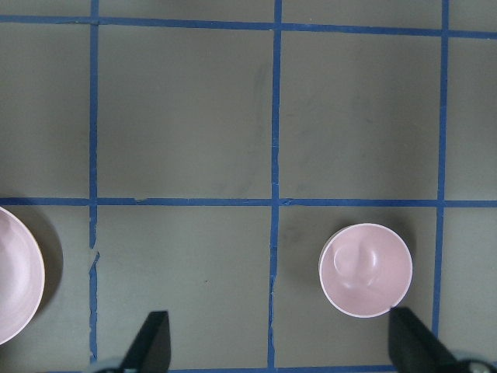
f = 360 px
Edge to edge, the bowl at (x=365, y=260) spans 11.6 centimetres.
